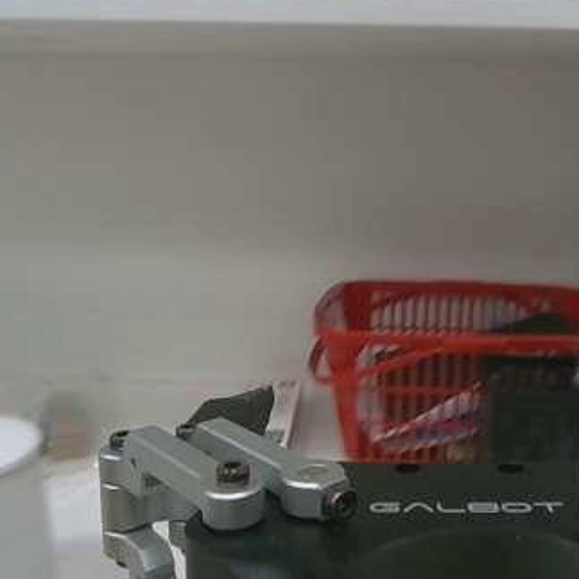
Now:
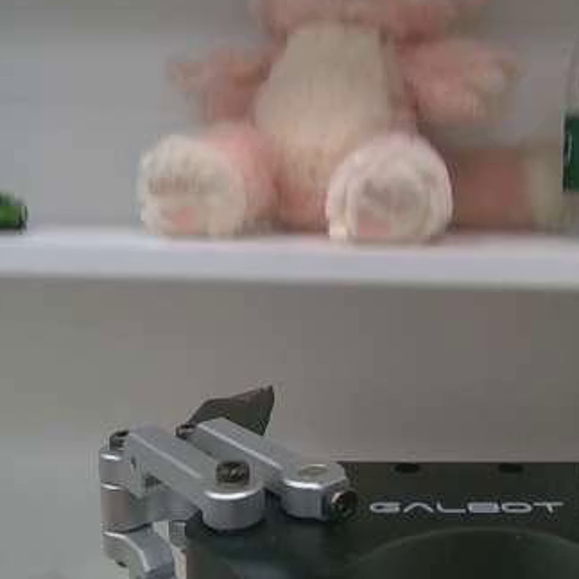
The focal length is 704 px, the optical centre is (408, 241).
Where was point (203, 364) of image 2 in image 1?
[231, 174]
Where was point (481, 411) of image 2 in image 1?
[490, 217]
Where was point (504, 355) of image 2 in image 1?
[513, 165]
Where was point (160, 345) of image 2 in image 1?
[190, 156]
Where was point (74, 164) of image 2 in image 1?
out of view
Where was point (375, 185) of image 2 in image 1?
out of view
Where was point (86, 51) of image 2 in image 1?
out of view
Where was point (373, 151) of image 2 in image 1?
out of view
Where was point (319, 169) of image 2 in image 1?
out of view
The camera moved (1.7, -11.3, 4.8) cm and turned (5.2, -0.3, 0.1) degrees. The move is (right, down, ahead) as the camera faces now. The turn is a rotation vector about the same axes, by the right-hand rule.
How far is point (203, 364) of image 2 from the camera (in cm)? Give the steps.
Match in image 1: (231, 174)
Lens distortion: small
Without the rotation = (231, 174) rotated by (-5.2, 0.3, -0.1) degrees = (236, 238)
Parallax in y = 238 - 364 = -126 px
Pixels from centre = 238 - 241 = -3 px
Depth = (focal length * move down - pixels from centre * move ahead) / parallax = (704 * (-11.3) - (-3) * 4.8) / (-126) = (-7955.2 - (-14.4)) / (-126) = -7940.8 / (-126) = 63.0 cm
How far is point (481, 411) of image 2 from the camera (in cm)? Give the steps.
Match in image 1: (490, 217)
Lens distortion: small
Without the rotation = (490, 217) rotated by (-5.2, 0.3, -0.1) degrees = (494, 281)
Parallax in y = 281 - 411 = -130 px
Pixels from centre = 281 - 241 = 40 px
Depth = (focal length * move down - pixels from centre * move ahead) / parallax = (704 * (-11.3) - 40 * 4.8) / (-130) = (-7955.2 - 192) / (-130) = -8147.2 / (-130) = 62.7 cm
